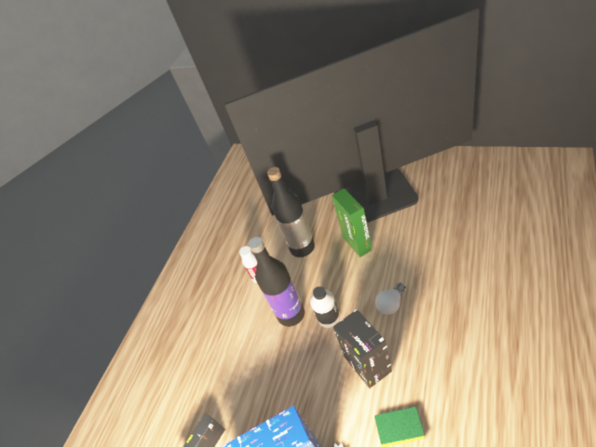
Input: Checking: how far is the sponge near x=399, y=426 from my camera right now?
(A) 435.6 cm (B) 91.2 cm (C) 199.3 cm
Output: B
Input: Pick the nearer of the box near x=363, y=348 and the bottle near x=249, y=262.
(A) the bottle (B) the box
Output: B
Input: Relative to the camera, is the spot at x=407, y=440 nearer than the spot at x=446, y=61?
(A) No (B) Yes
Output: B
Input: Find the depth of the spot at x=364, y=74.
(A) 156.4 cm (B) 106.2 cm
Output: B
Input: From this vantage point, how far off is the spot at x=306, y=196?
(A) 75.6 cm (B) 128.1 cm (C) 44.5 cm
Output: B
